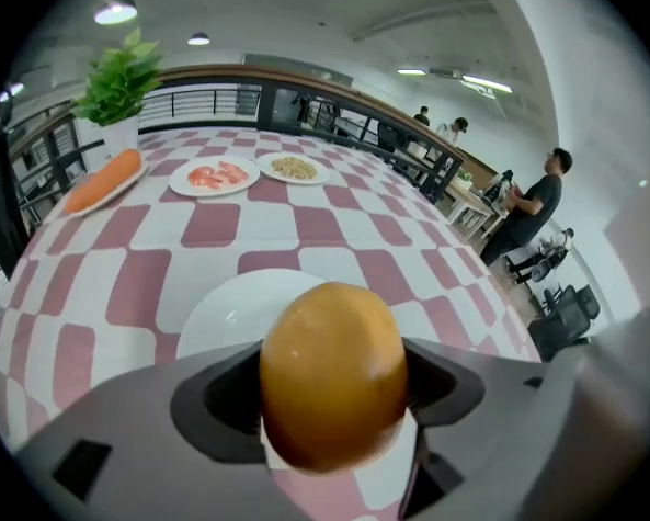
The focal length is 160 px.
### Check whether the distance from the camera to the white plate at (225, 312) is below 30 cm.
Yes.

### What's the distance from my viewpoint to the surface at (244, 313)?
~13.2 cm.

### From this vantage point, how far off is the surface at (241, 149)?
~35.4 cm.

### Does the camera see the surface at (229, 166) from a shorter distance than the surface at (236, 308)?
No.

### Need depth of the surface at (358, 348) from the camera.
~7.6 cm.

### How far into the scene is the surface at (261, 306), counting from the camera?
~14.0 cm.

